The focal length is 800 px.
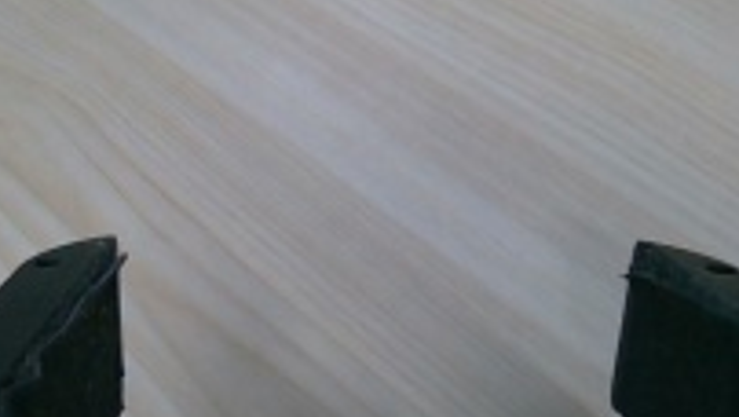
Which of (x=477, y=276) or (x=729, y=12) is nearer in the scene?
(x=477, y=276)

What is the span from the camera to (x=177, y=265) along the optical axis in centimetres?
14.0

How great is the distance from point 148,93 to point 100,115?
1.1cm

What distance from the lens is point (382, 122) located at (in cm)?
15.0

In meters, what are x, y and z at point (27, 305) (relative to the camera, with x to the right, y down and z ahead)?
(-0.033, 0.009, 0.074)

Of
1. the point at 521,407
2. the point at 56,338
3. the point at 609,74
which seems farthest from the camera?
the point at 609,74

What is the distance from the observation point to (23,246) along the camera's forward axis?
14.5 cm

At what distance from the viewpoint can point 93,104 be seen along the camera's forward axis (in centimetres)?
16.0

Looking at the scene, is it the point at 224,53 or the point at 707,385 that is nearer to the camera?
the point at 707,385

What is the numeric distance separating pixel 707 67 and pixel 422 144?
52 millimetres

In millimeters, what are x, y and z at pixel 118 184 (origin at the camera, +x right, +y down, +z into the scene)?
(-48, -5, 149)

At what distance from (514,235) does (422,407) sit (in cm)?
3.3

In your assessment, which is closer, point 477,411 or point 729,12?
point 477,411

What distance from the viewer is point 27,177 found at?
0.15 meters

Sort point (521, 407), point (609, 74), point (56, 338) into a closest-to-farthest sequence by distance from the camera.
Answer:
point (56, 338)
point (521, 407)
point (609, 74)

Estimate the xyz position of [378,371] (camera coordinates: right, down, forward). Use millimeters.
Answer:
(1, 26, 127)

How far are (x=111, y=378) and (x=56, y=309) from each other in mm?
16

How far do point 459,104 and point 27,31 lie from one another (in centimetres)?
9.7

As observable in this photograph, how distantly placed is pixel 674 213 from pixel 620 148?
0.049ft

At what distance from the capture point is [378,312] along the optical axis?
13.2cm

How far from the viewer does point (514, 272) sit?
13.3 cm

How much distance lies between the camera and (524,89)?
150 mm

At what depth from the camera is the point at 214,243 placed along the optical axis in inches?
5.56
